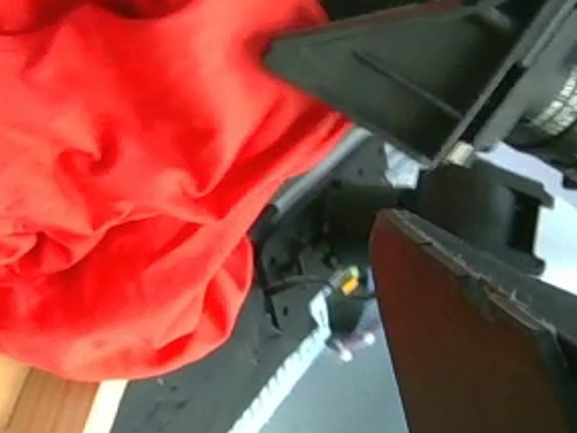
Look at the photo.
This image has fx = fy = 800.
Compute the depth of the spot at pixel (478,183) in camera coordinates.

21.0 inches

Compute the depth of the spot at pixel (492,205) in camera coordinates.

20.8 inches

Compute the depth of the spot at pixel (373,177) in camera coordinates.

26.3 inches

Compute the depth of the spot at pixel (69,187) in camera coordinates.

12.4 inches

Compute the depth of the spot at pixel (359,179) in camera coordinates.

25.5 inches

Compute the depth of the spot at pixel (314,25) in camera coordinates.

12.8 inches

